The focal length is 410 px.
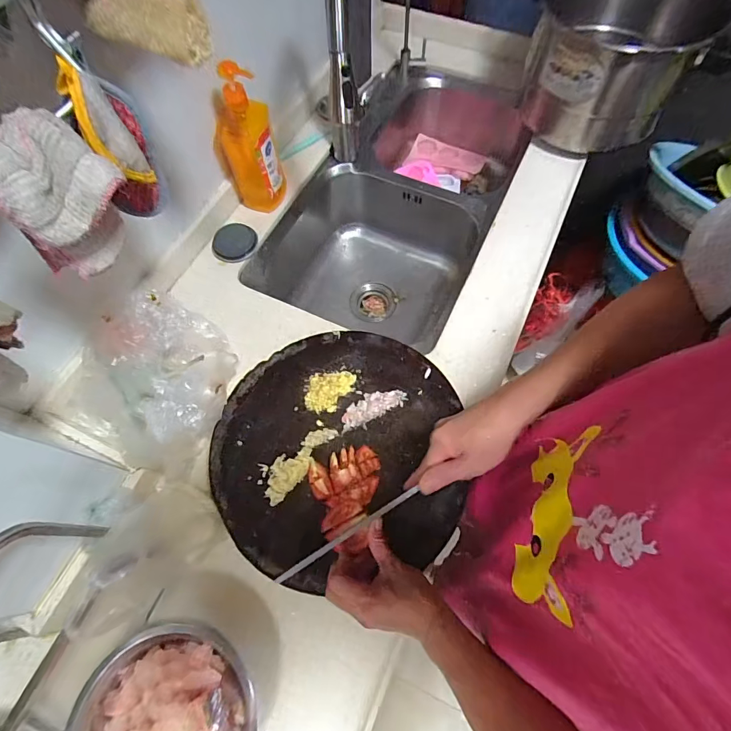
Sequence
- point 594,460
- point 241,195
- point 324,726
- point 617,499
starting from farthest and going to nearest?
1. point 241,195
2. point 324,726
3. point 594,460
4. point 617,499

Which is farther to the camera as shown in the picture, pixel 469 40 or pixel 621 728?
pixel 469 40

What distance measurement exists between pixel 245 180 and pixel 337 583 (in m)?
0.704

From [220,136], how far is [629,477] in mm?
763

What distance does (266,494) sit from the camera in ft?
1.799

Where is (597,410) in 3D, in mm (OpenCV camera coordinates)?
(196, 38, 342)

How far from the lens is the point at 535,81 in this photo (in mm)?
795

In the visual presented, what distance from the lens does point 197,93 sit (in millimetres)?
659

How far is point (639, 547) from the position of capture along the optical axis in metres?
0.219

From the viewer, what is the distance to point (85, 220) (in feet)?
1.208

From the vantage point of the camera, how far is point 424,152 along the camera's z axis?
1.150 m

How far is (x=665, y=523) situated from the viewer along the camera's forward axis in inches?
8.23

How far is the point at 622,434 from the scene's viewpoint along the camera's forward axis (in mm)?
292

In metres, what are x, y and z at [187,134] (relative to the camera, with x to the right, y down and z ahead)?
(-0.309, -0.402, 0.705)

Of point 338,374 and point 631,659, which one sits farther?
point 338,374

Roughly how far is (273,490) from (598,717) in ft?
1.338

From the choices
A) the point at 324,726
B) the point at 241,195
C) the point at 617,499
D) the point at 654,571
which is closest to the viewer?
the point at 654,571

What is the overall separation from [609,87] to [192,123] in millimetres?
731

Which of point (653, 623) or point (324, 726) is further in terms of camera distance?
point (324, 726)

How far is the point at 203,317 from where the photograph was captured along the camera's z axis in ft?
2.210

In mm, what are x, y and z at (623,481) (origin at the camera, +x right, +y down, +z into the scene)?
(166, 75, 261)

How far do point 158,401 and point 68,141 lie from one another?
33.3 centimetres

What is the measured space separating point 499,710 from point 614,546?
0.756 ft
